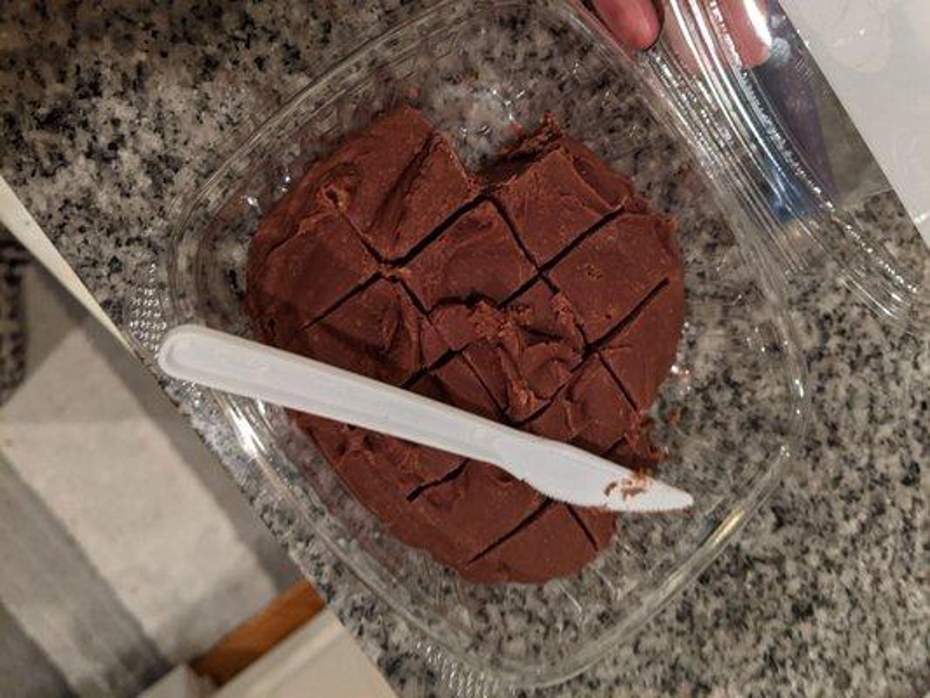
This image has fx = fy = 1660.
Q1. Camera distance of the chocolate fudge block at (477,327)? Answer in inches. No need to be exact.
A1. Depth: 20 inches.

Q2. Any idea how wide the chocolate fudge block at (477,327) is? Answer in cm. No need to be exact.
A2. Best guess: 13 centimetres.

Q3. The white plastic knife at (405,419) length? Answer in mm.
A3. My estimate is 167 millimetres.

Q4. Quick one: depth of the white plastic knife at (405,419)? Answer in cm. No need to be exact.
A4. It's roughly 51 centimetres from the lens.

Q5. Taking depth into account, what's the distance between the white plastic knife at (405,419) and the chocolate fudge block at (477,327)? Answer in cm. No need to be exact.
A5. ~4 centimetres

